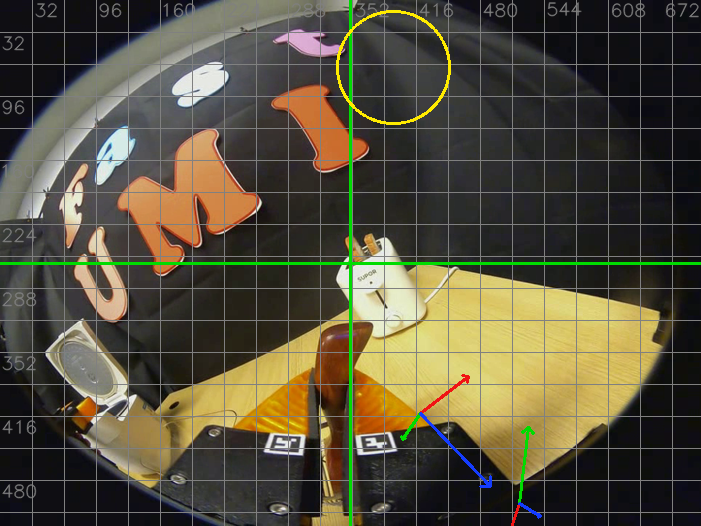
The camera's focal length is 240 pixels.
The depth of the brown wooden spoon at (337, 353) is 105 millimeters.
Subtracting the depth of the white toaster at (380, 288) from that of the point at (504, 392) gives -252 millimeters.
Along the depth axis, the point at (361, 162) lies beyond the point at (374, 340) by 118 millimeters.
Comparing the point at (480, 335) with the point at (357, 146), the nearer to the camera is the point at (480, 335).
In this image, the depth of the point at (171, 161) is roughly 469 millimeters.
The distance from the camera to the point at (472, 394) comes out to 227 millimeters.
